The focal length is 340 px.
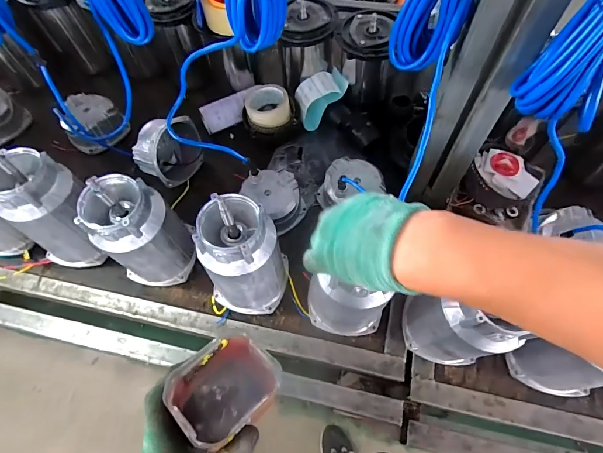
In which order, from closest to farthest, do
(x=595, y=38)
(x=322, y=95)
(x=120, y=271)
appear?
1. (x=595, y=38)
2. (x=120, y=271)
3. (x=322, y=95)

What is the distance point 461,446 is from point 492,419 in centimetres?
6.7

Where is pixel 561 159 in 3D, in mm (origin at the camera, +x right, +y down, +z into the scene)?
(368, -94, 482)

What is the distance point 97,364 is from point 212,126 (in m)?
1.111

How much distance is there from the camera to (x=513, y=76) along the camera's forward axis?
428 mm

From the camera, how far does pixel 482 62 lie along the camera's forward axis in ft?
1.415

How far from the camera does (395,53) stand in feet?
1.432

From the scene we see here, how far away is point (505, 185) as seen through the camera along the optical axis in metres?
0.681

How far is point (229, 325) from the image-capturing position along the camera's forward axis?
2.032 ft

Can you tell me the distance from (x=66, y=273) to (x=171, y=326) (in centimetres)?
24.7

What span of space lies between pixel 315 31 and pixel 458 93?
0.379m

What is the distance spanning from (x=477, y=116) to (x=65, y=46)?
3.327 ft

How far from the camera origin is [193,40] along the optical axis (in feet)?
2.707

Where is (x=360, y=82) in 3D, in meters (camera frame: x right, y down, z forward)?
(0.129, -0.316, 0.753)

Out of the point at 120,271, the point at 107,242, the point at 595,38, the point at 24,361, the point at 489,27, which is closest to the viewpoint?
the point at 595,38

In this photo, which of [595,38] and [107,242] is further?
[107,242]

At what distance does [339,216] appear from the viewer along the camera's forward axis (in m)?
0.314

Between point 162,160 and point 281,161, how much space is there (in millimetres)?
270

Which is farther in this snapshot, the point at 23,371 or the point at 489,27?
the point at 23,371

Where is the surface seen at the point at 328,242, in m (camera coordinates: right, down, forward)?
(0.025, 0.014, 0.310)

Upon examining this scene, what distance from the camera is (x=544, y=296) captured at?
211 millimetres

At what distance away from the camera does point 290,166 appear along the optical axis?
2.532 ft

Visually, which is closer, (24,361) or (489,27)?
(489,27)
